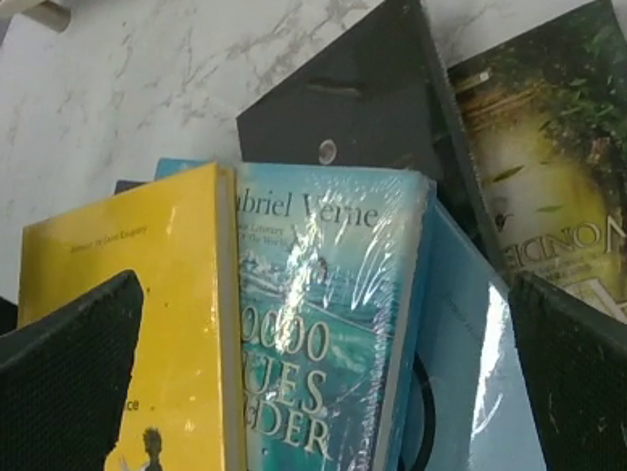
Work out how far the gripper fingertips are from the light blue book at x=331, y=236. 0.101 m.
